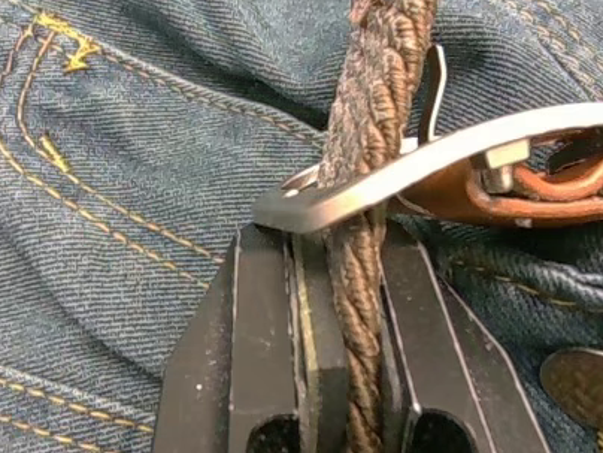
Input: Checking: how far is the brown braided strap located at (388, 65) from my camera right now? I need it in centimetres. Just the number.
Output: 6.8
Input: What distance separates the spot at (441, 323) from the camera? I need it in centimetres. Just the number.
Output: 6.7
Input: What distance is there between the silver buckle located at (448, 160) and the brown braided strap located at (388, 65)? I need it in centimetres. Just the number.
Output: 1.3
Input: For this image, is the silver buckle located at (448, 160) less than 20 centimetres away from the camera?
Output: Yes
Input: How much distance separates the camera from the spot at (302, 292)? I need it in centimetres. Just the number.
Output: 7.1
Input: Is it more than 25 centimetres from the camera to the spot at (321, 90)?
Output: No
